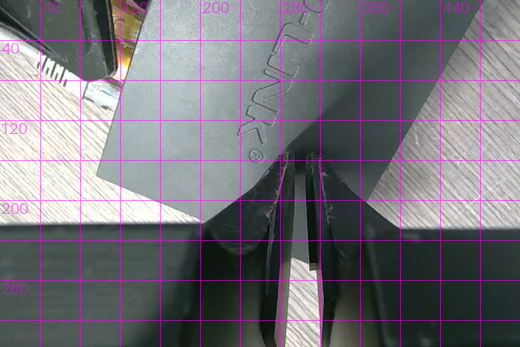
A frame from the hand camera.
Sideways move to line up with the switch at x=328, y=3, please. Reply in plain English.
The left-right offset of the switch at x=328, y=3 with respect to the end effector is 0.4 inches right.
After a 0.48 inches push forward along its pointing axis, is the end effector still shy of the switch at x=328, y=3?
Yes
